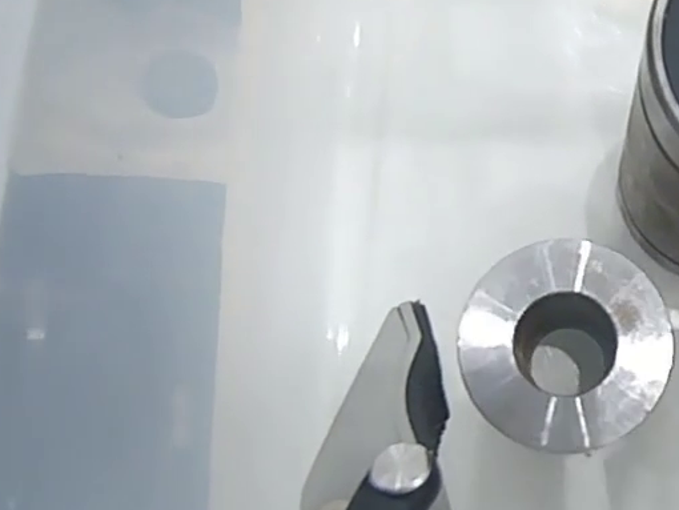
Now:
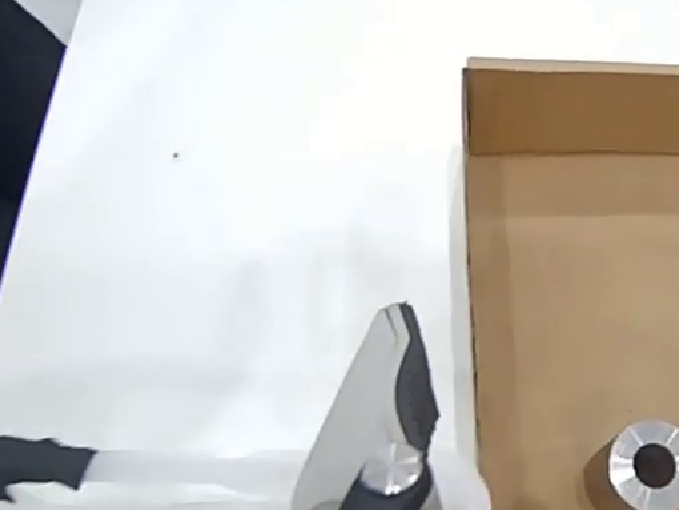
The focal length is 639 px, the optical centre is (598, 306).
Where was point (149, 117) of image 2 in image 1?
out of view
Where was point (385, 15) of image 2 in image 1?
out of view
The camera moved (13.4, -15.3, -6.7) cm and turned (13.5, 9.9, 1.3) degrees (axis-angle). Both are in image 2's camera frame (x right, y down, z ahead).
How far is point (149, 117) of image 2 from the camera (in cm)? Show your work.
In image 1: out of view, so can't triangulate
Depth ≈ 33.1 cm
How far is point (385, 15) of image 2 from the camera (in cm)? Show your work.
In image 1: out of view, so can't triangulate
Depth ≈ 38.3 cm
